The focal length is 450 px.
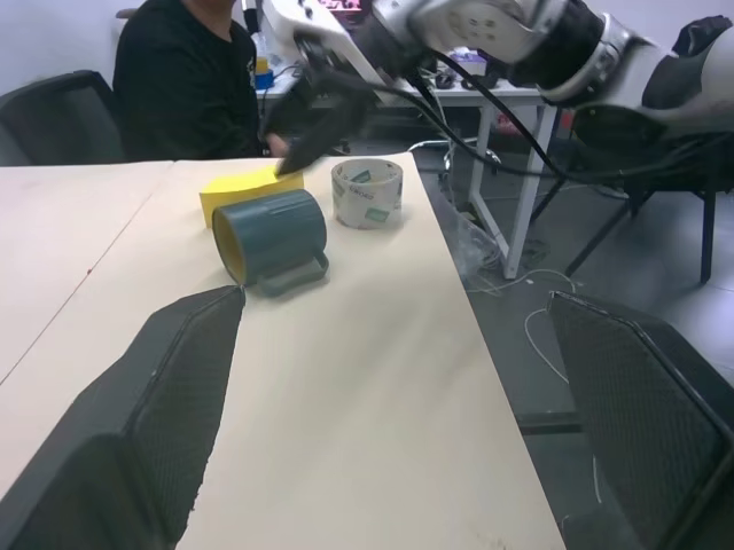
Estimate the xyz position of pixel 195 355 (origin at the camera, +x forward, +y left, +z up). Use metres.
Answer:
(0.074, 0.028, -0.013)

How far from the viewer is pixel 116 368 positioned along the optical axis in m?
0.067

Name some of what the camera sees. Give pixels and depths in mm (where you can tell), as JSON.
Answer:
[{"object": "tape roll", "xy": [368, 193], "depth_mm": 552}, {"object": "yellow block", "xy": [240, 189]}]

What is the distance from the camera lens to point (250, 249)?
0.440 metres

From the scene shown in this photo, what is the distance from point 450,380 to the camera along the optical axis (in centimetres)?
37.2

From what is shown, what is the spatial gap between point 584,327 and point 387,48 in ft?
0.968

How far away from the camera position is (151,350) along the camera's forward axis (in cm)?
6.9

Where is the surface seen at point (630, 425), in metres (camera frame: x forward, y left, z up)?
(0.073, -0.043, -0.025)

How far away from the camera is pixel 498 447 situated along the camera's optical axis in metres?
0.320

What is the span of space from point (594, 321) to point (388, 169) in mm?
532

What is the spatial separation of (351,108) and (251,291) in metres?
0.245

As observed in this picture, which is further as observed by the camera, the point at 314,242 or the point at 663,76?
the point at 314,242

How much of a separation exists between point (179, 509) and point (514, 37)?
13.01 inches

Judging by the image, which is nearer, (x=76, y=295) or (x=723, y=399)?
(x=723, y=399)

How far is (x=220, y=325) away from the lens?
85mm

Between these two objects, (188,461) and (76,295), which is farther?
(76,295)

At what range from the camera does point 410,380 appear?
373 mm

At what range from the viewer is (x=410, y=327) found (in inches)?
17.04
